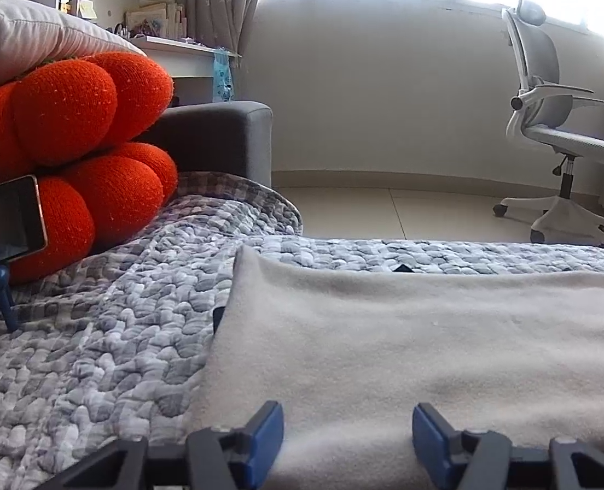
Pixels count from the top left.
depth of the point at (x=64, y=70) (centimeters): 35.5
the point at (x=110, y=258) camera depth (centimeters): 39.0
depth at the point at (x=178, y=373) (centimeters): 21.5
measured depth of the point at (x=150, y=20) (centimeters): 159.8
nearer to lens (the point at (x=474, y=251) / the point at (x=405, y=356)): point at (x=405, y=356)
